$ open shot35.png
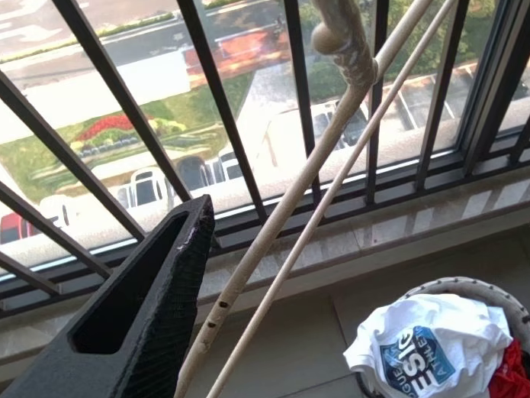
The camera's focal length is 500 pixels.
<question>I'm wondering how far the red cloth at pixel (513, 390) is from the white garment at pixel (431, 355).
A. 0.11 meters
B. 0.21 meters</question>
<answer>B. 0.21 meters</answer>
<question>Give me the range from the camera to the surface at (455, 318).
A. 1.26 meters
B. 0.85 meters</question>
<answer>B. 0.85 meters</answer>
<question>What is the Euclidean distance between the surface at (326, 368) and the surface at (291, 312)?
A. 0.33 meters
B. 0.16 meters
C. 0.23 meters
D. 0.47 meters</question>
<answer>B. 0.16 meters</answer>
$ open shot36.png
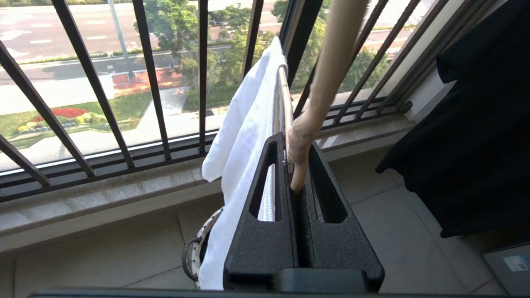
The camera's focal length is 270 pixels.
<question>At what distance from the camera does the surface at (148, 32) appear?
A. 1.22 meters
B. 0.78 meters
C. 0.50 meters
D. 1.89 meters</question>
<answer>C. 0.50 meters</answer>
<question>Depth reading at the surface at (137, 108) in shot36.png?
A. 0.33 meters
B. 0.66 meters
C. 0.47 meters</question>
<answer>B. 0.66 meters</answer>
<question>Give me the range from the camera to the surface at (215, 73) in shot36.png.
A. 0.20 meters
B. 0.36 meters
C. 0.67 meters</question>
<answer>C. 0.67 meters</answer>
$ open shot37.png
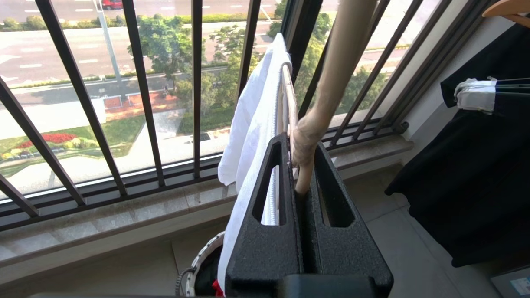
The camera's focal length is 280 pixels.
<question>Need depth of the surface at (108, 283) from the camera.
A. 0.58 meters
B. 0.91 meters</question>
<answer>B. 0.91 meters</answer>
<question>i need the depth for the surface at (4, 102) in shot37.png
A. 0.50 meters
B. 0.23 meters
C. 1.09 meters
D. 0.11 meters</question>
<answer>A. 0.50 meters</answer>
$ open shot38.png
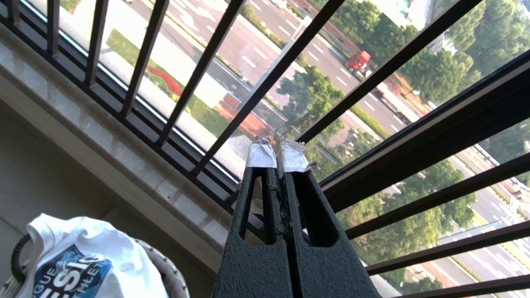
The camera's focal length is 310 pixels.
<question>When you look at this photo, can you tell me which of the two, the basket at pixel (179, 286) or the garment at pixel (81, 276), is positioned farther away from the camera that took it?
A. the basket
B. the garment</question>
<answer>A. the basket</answer>
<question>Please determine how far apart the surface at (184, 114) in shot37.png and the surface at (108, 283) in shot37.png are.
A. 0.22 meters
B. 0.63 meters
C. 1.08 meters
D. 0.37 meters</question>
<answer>B. 0.63 meters</answer>
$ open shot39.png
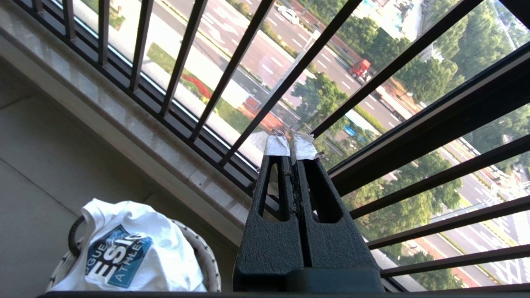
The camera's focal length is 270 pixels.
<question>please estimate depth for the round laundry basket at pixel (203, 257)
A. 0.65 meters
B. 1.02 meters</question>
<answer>A. 0.65 meters</answer>
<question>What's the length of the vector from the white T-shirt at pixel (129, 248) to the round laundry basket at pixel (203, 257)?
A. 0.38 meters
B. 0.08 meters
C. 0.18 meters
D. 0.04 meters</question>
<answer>C. 0.18 meters</answer>
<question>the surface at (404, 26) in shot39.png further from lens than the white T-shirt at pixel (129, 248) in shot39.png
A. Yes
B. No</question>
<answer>B. No</answer>
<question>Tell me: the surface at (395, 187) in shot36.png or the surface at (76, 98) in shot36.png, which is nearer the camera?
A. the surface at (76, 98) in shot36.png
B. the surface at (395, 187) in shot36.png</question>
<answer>A. the surface at (76, 98) in shot36.png</answer>
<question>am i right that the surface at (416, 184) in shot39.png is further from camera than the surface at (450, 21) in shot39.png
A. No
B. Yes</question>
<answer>B. Yes</answer>
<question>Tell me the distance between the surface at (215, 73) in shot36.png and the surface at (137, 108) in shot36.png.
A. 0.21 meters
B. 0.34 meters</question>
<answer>A. 0.21 meters</answer>
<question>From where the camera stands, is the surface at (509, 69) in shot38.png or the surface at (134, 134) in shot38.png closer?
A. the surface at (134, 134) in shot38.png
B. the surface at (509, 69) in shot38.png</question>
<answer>B. the surface at (509, 69) in shot38.png</answer>
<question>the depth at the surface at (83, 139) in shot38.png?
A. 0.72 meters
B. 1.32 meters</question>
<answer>A. 0.72 meters</answer>
